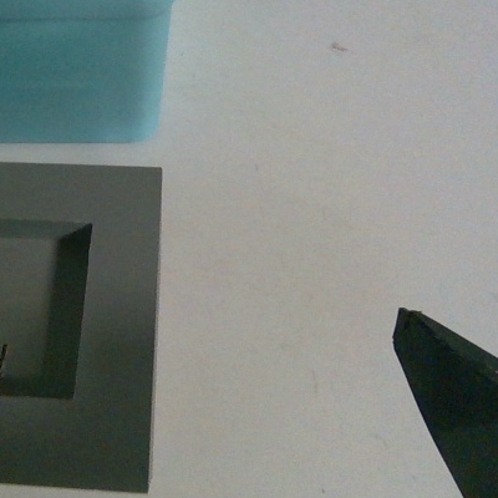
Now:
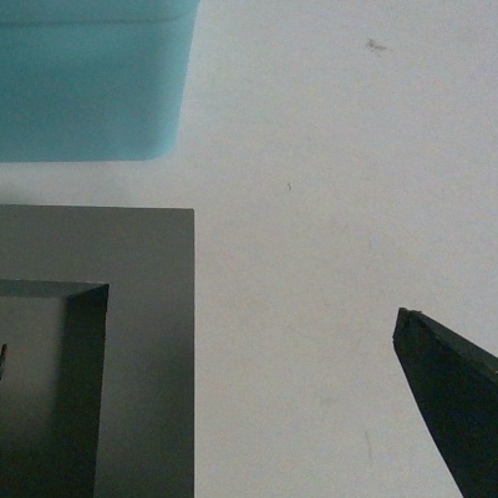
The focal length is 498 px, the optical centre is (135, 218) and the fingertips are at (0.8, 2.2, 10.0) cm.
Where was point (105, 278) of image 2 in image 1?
[89, 219]
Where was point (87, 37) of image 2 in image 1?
[77, 33]
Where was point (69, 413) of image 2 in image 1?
[56, 337]
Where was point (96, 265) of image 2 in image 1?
[82, 209]
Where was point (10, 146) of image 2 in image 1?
[12, 128]
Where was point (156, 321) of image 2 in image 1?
[128, 256]
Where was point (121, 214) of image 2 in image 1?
[101, 171]
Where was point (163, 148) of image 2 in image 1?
[146, 133]
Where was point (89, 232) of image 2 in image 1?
[76, 184]
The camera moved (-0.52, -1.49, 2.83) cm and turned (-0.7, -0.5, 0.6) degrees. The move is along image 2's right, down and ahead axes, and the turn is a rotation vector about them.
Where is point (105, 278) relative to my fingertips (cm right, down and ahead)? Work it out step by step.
Match in image 1: (89, 219)
Lens distortion: small
Without the rotation = (89, 219) rotated by (0.7, 0.5, -0.6) degrees = (93, 213)
Disparity in y = 213 - 278 = -65 px
Pixels from centre = 213 - 218 = -5 px
Depth = (focal length × move down - pixels from centre × move ahead) / disparity = (498 × (-1.49) - (-5) × 2.83) / (-65) = (-742.02 - (-14.15)) / (-65) = -727.87 / (-65) = 11.2 cm
Right of the camera = (x - centre x) × depth / focal length = (105 - 135) × 11.2 / 498 = -0.7 cm
Down from the camera = (y - centre y) × depth / focal length = (278 - 218) × 11.2 / 498 = 1.3 cm
Offset = (right, down, depth) - fingertips = (-0.7, 1.3, 11.2) - (0.8, 2.2, 10.0) = (-1.5, -0.9, 1.2) cm
Between the fingers? maybe
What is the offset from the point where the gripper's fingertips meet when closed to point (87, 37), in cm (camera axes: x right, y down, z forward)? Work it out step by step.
Match in image 1: (77, 33)
Lens distortion: small, but the point shifts too little to triangulate reliably
Depth by eye ≈ 14.4 cm
Right of the camera = (x - centre x) × depth / focal length = (87 - 135) × 14.4 / 498 = -1.4 cm
Down from the camera = (y - centre y) × depth / focal length = (37 - 218) × 14.4 / 498 = -5.2 cm
Offset = (right, down, depth) - fingertips = (-1.4, -5.2, 14.4) - (0.8, 2.2, 10.0) = (-2.2, -7.4, 4.4) cm
Between the fingers? no
